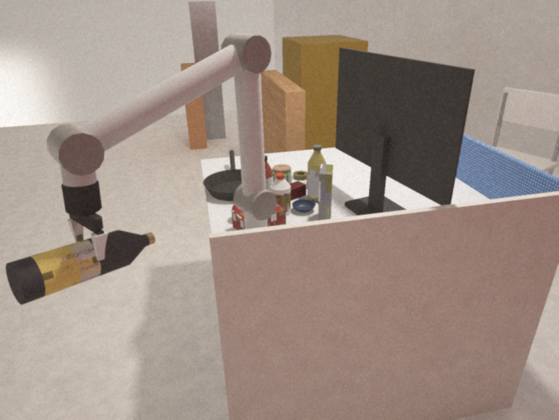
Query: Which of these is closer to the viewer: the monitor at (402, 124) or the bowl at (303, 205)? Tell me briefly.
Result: It looks like the monitor is nearer.
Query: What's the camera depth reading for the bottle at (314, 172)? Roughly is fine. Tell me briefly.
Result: Around 1.5 metres.
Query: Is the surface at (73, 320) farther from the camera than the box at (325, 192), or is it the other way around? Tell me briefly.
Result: The surface at (73, 320), I'd say.
